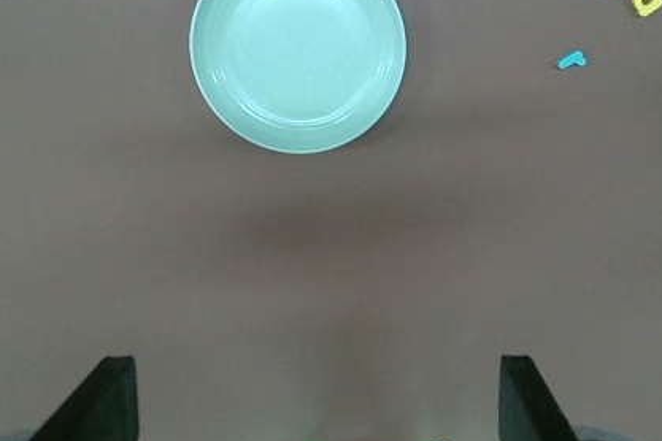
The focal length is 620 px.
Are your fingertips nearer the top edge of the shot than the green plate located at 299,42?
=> No.
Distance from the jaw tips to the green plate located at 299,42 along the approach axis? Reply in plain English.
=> In the gripper's forward direction, the gap from the tips to the green plate located at 299,42 measures 43.2cm.
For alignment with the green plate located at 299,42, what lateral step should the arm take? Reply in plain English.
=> The left/right displacement of the green plate located at 299,42 relative to the tool tip is 4.7cm to the left.
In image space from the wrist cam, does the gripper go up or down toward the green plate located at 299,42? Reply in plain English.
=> In this camera frame, the fingers aim at the green plate located at 299,42 once they move up.
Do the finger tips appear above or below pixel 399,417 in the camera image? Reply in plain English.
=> The finger tips appear above pixel 399,417 in the camera image.
